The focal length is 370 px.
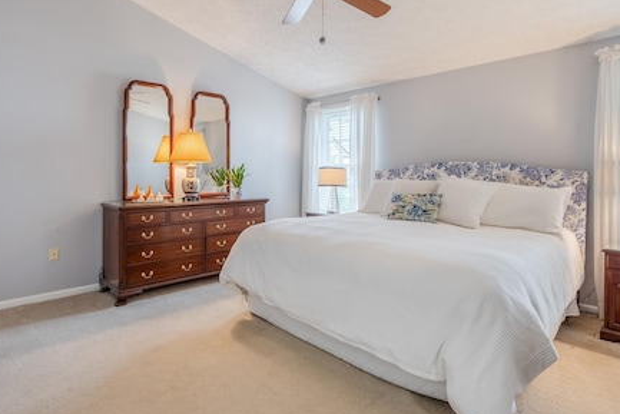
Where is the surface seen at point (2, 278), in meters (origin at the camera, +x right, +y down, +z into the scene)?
(-2.71, 0.62, 3.25)

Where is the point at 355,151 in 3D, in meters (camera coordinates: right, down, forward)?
(0.61, -0.78, 5.03)

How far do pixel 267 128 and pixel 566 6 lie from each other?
3.55 meters

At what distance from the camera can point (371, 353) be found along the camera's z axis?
2131mm

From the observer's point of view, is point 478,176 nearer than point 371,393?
No

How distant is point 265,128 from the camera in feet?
17.0

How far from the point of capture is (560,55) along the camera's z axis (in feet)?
11.2

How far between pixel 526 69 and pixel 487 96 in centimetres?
42

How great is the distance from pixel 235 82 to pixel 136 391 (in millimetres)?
3749

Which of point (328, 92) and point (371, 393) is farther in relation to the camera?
point (328, 92)

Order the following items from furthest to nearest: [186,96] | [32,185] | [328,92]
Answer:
[328,92] → [186,96] → [32,185]

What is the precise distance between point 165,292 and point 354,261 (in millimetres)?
2384

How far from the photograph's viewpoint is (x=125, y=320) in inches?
122

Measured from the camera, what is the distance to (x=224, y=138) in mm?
4686

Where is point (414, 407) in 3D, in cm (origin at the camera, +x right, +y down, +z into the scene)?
(54, 103, 204)

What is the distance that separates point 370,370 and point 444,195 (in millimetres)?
1812

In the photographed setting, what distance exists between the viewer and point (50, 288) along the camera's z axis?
3.53 metres

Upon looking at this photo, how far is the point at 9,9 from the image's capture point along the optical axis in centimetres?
306

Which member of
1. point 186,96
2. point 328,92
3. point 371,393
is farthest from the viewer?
point 328,92

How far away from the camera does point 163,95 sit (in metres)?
4.07

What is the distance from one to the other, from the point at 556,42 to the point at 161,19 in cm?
402

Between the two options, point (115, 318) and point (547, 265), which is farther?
point (115, 318)

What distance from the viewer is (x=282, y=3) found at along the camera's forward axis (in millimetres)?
3414
